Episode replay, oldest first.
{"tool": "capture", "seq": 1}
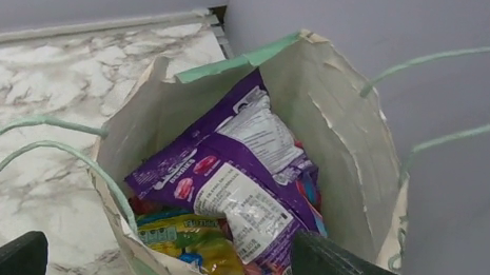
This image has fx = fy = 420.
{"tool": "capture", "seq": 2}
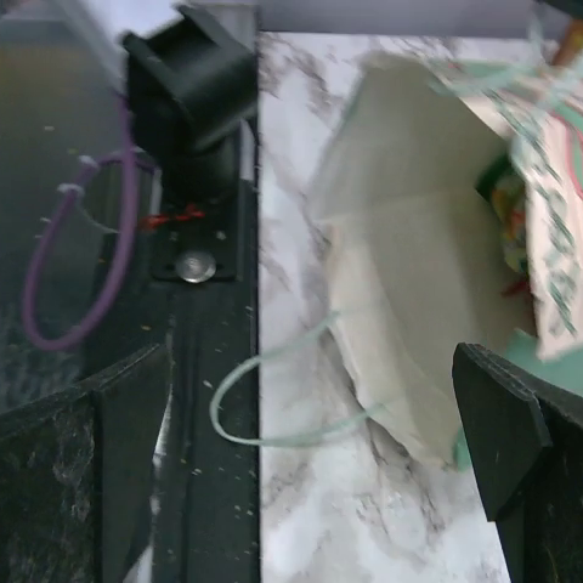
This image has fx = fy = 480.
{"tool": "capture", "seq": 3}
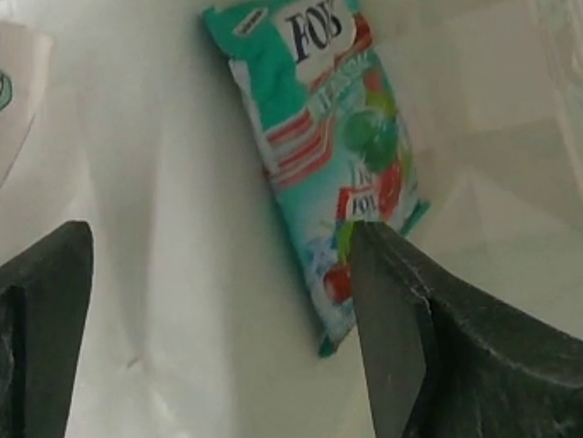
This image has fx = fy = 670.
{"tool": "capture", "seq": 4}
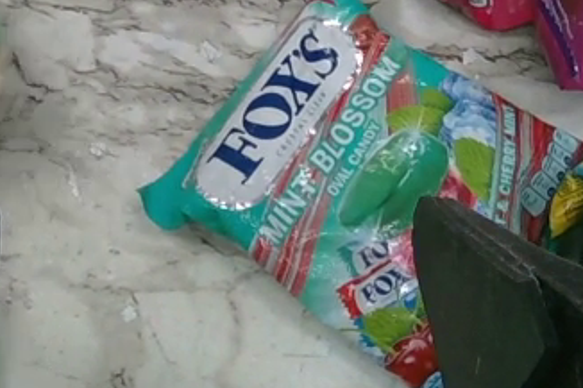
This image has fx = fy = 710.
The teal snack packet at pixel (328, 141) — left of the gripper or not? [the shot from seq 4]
No
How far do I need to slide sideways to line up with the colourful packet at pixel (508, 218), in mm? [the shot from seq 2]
Right: 152 millimetres
